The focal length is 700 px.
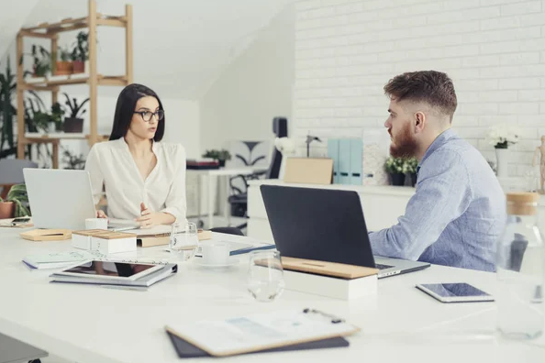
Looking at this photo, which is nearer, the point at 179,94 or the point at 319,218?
the point at 319,218

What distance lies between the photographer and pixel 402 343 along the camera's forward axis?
131cm

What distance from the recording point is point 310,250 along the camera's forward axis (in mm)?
1855

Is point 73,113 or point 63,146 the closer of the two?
point 73,113

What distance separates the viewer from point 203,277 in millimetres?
1946

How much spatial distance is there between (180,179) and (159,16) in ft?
16.5

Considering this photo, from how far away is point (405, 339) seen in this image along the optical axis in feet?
4.39

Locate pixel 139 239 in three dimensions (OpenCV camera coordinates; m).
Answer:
(-0.48, 0.21, 2.49)

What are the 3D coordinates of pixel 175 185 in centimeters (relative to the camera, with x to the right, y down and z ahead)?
(-48, 2, 349)

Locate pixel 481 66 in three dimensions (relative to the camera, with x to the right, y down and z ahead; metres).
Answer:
(1.33, -0.73, 4.44)

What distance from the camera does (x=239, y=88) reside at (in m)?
9.64

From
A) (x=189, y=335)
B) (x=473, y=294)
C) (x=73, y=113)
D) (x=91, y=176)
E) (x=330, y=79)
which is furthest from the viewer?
(x=73, y=113)

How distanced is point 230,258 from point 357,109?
3.10m

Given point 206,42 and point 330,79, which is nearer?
point 330,79

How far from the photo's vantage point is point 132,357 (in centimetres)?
124

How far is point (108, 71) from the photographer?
859 centimetres

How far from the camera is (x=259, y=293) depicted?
162cm

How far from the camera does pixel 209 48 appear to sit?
918 cm

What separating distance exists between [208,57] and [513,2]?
5613 millimetres

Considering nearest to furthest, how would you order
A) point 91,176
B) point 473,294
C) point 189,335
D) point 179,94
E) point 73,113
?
point 189,335, point 473,294, point 91,176, point 73,113, point 179,94

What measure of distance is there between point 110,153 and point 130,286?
5.74 ft

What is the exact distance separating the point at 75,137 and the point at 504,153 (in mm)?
3694

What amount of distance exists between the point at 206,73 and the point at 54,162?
132 inches
